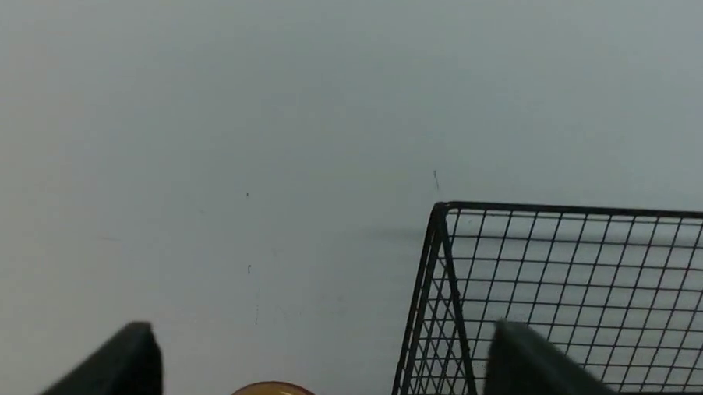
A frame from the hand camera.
Q1. Point x=199, y=192 — depth? I need it in centimetres.
A1. 36.0 cm

Q2. From where this photo was taken, how far away is point x=273, y=348? I need it in centimetres.
A2. 42.6 cm

Q3. Looking at this photo, what's the depth of point x=61, y=142? I need it in centimetres.
A3. 33.7 cm

Q4. does point x=510, y=227 exceed 50 cm in distance from the camera
Write 1 for yes and 0 for no.
A4. 0

Q5. So how far away from us is point x=374, y=336 in this picture? I need it in centimetres.
A5. 42.7 cm

Q6. Distance of point x=701, y=1 from the lens? I need it in centimetres.
A6. 36.3 cm

Q7. Tell me the distance from the viewpoint to point x=354, y=107. I need it in centimetres.
A7. 35.2 cm

Q8. What's the 3D distance point x=510, y=227 to point x=61, y=142? I need it in centimetres.
A8. 24.6 cm

